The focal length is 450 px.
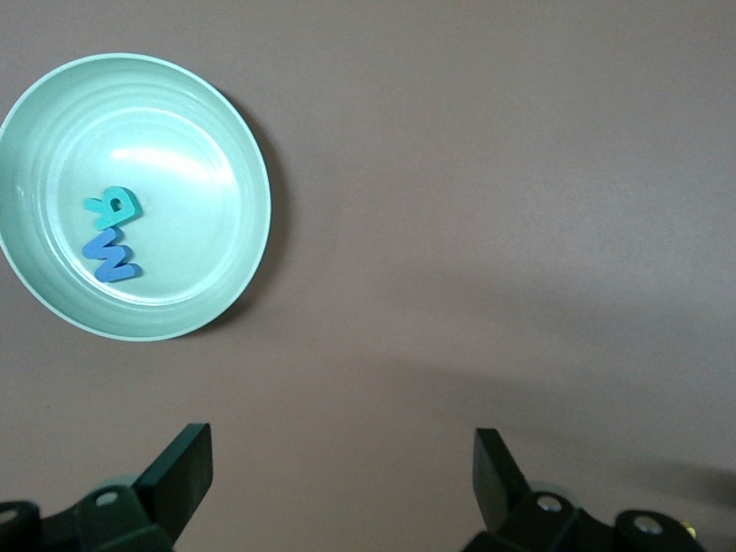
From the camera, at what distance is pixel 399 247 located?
0.340 metres

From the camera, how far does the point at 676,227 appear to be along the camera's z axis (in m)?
0.337

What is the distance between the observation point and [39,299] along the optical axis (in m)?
0.319

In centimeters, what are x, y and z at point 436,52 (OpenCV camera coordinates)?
(4.7, -16.5, 32.0)

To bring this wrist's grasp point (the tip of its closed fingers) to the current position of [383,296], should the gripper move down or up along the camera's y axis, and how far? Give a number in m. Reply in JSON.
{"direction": "up", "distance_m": 0.050}

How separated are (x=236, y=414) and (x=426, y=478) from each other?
16.5 centimetres

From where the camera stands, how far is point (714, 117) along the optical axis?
326 millimetres

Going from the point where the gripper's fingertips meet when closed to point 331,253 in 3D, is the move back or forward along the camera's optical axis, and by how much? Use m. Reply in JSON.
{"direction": "forward", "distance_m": 0.177}

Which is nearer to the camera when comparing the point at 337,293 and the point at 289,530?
the point at 337,293

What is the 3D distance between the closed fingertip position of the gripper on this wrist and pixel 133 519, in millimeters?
81

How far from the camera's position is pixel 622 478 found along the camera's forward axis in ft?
1.208

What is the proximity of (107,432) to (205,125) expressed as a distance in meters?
0.260

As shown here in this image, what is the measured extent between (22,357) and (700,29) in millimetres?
570

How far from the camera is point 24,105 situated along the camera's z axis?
30.3 centimetres

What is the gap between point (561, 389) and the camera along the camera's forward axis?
14.04 inches

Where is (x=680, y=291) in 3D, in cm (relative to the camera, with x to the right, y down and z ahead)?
(24.1, 0.8, 34.5)

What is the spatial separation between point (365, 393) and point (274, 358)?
0.255ft

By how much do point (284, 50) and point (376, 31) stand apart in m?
0.068

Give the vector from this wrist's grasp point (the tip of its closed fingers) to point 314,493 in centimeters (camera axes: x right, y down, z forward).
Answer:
(-3.7, 11.6, 20.6)

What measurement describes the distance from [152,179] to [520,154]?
10.79 inches

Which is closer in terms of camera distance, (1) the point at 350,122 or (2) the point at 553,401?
(1) the point at 350,122

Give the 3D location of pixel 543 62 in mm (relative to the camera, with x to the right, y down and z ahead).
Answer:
(124, -158, 321)

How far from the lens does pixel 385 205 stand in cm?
33.6

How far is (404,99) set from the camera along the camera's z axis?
32.5 centimetres

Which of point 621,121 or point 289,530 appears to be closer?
point 621,121
